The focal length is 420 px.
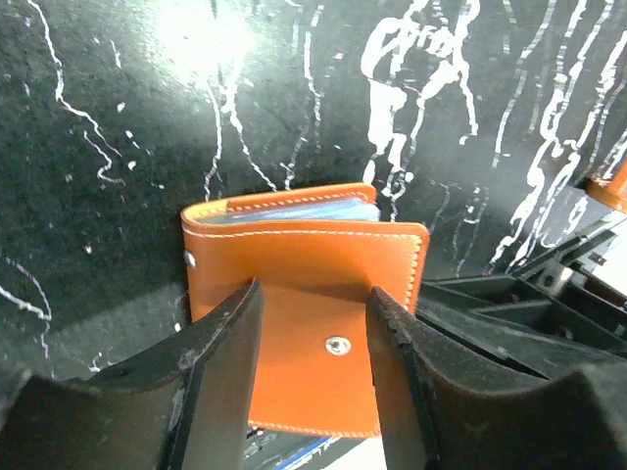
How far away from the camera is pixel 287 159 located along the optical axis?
0.491ft

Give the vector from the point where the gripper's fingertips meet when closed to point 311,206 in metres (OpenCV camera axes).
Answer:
(0.000, -0.029, 0.000)

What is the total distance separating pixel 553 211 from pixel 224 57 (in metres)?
0.305

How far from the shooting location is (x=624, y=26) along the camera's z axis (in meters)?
0.236

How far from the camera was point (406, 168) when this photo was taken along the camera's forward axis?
0.192 m

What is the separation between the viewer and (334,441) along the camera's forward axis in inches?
13.00

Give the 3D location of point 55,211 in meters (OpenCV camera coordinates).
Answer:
(-0.070, -0.006, 0.114)

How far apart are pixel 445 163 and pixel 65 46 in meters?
0.166

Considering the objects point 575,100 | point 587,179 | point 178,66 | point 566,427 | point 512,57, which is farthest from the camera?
point 587,179

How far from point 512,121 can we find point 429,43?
91 mm

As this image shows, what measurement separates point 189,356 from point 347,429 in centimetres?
11.7

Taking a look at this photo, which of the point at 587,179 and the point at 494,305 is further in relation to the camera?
the point at 587,179

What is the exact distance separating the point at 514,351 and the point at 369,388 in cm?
5.7

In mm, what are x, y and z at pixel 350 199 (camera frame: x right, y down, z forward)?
(14, -13, 157)

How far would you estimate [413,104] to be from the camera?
0.171m

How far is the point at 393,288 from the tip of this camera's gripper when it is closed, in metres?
0.029

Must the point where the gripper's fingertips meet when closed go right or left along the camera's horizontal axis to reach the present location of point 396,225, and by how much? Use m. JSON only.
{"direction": "right", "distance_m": 0.028}

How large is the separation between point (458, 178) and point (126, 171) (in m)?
0.166

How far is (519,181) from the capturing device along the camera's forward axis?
26.8 centimetres

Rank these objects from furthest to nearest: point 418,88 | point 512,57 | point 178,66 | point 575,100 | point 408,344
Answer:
point 575,100 → point 512,57 → point 418,88 → point 178,66 → point 408,344

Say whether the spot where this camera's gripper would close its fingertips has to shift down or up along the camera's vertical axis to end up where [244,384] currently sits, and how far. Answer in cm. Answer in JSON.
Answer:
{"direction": "down", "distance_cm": 2.1}

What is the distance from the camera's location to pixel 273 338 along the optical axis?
6.31 inches

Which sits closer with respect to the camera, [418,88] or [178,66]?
[178,66]

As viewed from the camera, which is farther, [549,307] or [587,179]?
[587,179]

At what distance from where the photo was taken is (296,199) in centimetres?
15.1

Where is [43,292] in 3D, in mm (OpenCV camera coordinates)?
(-80, 17, 125)

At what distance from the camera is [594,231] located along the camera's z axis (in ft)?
1.447
